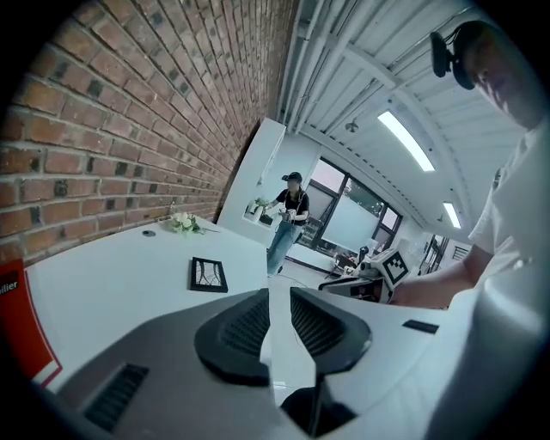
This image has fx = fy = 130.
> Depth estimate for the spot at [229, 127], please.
0.79m
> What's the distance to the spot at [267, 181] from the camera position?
2.61m
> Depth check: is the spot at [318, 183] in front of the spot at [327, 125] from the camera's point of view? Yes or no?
no
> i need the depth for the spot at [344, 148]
2.57m
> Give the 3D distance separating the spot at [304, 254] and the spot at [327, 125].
2.92m
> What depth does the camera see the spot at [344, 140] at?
2.37m
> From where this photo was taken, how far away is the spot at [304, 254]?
3.05m
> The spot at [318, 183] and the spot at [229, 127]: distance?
2.58m
